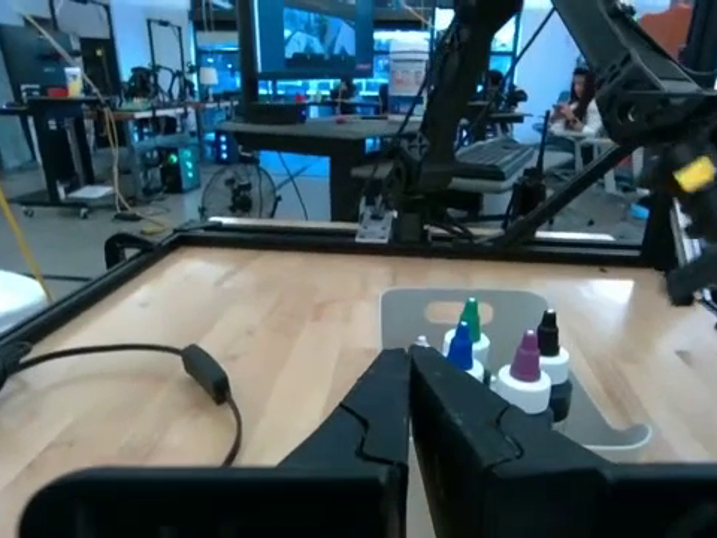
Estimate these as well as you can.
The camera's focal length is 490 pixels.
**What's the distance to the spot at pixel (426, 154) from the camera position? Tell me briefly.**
About 66.9 cm.

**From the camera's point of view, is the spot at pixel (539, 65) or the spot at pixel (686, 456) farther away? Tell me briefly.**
the spot at pixel (539, 65)

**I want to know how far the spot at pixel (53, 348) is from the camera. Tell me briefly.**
Depth: 47.0 cm.

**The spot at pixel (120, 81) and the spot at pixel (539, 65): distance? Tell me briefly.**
The distance is about 333.4 cm.

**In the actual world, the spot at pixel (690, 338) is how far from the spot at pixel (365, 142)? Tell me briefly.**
Best guess: 78.3 cm.

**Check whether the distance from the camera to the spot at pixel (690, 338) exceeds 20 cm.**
yes

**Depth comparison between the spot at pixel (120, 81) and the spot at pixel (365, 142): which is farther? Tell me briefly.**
The spot at pixel (120, 81) is the farther one.

